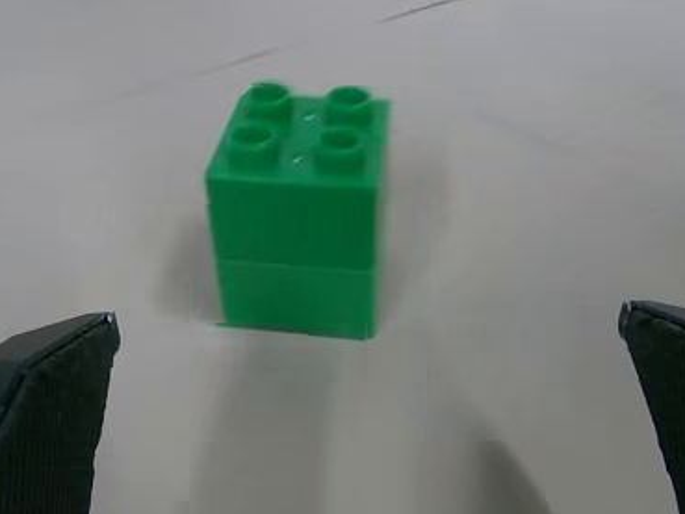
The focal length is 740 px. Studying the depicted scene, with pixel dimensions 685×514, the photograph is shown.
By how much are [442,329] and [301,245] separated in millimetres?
37

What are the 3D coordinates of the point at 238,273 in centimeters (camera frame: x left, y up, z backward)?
(2.0, -0.3, -14.3)

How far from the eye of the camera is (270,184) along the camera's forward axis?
131mm

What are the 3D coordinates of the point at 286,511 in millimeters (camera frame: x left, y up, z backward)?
(9, -42, -118)

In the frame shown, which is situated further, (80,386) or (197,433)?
(197,433)

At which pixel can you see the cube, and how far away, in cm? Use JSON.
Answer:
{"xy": [299, 210], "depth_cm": 13.3}

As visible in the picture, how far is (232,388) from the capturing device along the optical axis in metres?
0.140

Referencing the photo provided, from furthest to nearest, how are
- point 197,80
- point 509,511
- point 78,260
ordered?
1. point 197,80
2. point 78,260
3. point 509,511

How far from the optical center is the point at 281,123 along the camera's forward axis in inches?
5.71

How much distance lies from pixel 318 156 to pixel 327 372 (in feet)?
0.139

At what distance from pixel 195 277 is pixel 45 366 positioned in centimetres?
9.0

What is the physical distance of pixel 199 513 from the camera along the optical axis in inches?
4.60

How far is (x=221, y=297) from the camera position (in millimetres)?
148

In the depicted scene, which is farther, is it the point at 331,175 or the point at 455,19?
the point at 455,19

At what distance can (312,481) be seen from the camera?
0.405 feet

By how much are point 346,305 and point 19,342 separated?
0.072 meters

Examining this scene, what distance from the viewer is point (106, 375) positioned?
0.094m

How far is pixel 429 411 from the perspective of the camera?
13.6cm
